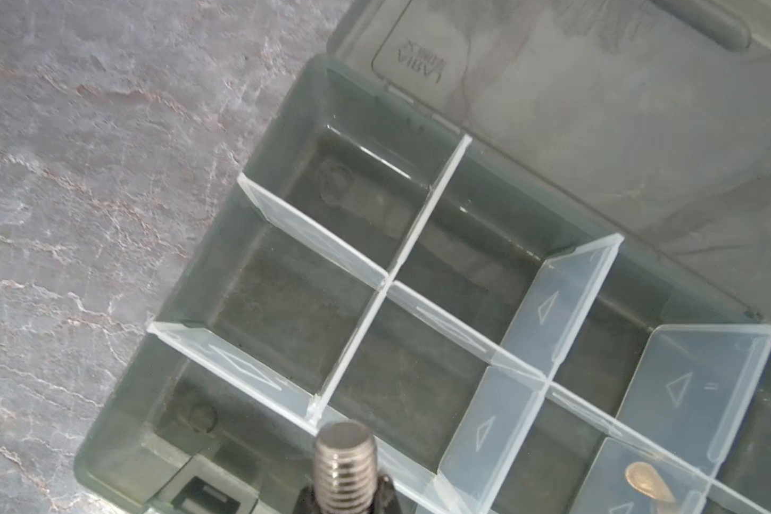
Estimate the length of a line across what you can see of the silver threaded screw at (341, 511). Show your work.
Actual size ≈ 1.1 cm
Edge pixels: (320, 511), (371, 511)
Size in the image = 371 − 320 = 51 px
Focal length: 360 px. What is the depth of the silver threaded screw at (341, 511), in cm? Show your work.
Distance from the camera = focal length × actual size ÷ size in the image = 360 × 1.1 ÷ 51 = 7.8 cm
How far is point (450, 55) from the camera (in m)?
0.209
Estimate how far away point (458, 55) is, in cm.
20.9
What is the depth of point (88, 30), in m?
0.207
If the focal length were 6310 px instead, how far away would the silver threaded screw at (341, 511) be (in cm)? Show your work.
Distance from the camera = focal length × actual size ÷ size in the image = 6310 × 1.1 ÷ 51 = 136.1 cm
